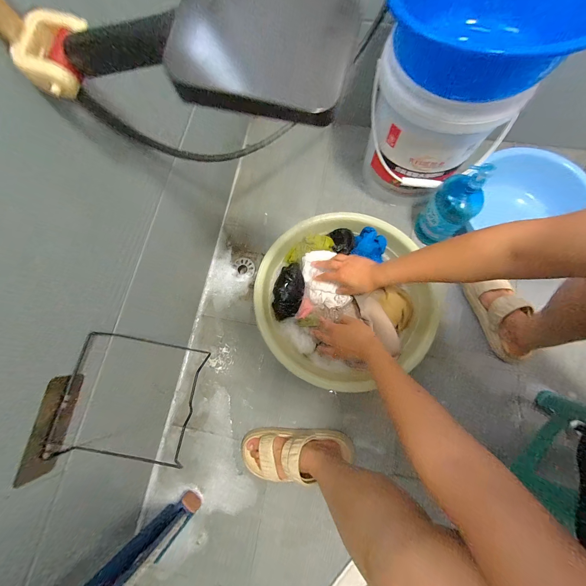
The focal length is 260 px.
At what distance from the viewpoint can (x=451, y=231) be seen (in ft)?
2.178

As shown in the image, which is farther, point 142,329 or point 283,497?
point 283,497

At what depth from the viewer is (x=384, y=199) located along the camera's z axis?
31.45 inches

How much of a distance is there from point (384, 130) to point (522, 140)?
0.574 m

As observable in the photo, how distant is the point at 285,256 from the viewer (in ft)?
2.044

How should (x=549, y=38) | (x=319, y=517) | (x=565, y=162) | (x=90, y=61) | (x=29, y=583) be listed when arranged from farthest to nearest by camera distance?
(x=565, y=162), (x=319, y=517), (x=549, y=38), (x=29, y=583), (x=90, y=61)

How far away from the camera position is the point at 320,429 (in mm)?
629

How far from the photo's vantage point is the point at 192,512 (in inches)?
22.34

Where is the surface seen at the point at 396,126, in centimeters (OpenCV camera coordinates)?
(22.3, -35.9, 55.2)

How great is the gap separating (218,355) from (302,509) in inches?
16.65

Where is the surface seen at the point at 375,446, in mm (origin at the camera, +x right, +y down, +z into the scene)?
(201, 374, 626)

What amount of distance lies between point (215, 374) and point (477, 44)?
935mm

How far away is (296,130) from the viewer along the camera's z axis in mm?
752

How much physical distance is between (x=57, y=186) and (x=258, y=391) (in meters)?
0.627

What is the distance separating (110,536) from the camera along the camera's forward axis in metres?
0.524

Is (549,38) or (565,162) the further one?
(565,162)

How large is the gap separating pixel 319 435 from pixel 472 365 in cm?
45.7

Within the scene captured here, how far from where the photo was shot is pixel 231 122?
2.284 ft

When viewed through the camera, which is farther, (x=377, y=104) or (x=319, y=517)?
(x=319, y=517)

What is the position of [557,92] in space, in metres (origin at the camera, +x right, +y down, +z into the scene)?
(0.700, -0.530, 0.678)

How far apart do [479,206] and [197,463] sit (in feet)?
2.995

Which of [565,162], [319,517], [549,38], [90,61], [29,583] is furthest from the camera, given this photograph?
[565,162]

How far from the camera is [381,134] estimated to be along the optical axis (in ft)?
1.963
